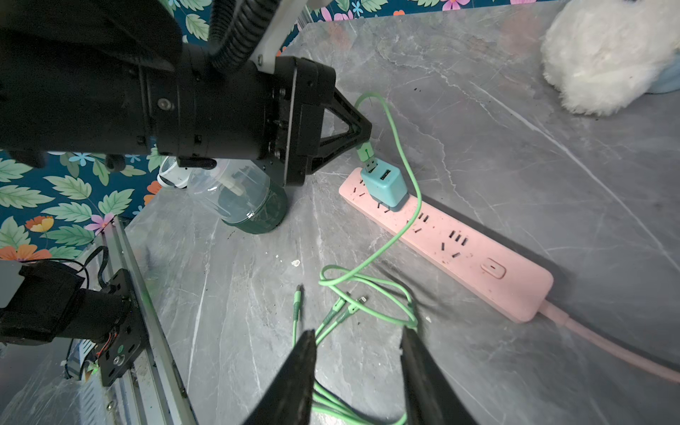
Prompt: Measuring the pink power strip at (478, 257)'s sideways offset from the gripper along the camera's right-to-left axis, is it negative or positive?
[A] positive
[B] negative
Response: B

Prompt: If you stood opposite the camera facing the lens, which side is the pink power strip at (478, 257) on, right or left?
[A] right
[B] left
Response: B

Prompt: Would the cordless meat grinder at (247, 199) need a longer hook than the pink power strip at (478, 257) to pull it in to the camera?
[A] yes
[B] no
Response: A

